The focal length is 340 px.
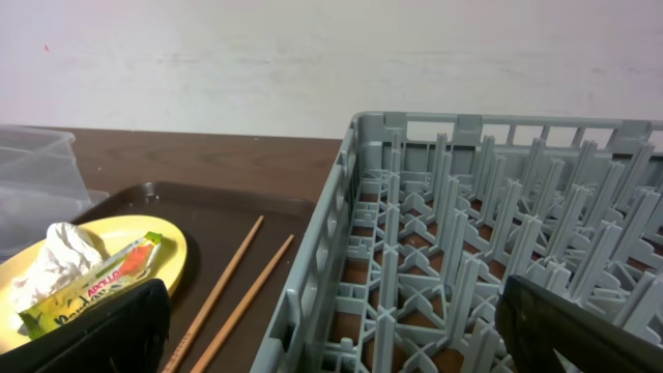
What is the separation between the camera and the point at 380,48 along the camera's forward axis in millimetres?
518

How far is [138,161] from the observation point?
1.865ft

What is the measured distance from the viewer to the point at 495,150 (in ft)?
1.342

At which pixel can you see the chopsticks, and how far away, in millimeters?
[220, 284], 312 millimeters

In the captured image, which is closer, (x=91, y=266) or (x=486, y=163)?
(x=91, y=266)

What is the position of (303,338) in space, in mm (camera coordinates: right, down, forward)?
(-15, 92, 202)

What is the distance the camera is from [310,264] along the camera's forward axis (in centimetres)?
21.2

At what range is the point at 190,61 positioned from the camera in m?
0.594

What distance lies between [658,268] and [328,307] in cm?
30.9

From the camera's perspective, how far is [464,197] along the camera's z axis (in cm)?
41.6

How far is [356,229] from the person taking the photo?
37.9 cm

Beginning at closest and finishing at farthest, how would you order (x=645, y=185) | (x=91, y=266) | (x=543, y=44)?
1. (x=91, y=266)
2. (x=645, y=185)
3. (x=543, y=44)

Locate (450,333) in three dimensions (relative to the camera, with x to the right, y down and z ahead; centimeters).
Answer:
(9.2, 11.2, 25.2)

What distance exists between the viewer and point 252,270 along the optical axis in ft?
1.087

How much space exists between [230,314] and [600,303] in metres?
0.305

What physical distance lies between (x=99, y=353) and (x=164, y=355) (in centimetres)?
23.1

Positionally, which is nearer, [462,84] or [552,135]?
[552,135]

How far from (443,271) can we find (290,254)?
5.96 inches
